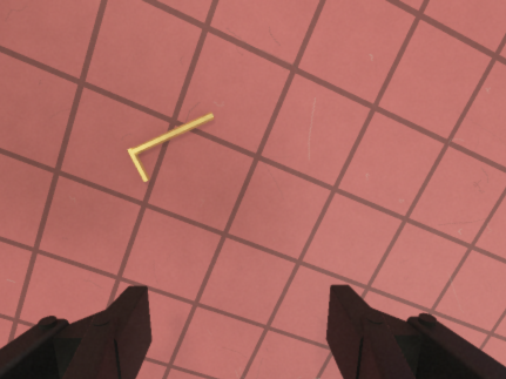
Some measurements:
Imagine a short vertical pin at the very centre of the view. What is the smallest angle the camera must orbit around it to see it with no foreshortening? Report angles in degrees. ~79°.
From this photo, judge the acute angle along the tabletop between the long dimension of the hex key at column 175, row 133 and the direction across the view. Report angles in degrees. ~23°.
